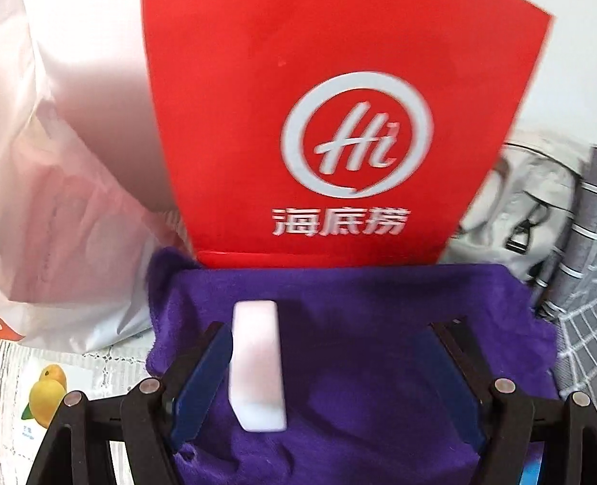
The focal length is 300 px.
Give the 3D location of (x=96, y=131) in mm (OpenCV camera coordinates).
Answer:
(-206, -111, 230)

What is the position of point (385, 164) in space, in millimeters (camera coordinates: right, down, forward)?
(52, -47, 169)

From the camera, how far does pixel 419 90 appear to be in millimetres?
132

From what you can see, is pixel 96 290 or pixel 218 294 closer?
pixel 96 290

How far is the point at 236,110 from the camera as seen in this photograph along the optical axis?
0.137m

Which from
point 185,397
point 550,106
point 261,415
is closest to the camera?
point 185,397

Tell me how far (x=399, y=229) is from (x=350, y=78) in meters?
0.127

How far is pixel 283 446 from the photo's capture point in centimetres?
16.8

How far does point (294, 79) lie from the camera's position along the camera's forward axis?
12.6 centimetres

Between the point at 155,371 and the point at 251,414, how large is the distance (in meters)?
0.078

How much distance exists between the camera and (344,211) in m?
0.199

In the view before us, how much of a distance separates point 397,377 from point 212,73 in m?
0.249

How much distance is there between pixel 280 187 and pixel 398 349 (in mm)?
169

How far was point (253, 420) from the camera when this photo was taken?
0.149m

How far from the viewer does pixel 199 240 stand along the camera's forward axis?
0.215m

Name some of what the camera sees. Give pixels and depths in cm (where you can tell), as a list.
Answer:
- white sponge block (257,366): 16.8 cm
- white plastic bag (45,154)
- purple towel (356,394): 20.8 cm

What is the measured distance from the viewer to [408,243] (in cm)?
23.2

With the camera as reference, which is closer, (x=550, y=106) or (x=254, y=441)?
(x=254, y=441)
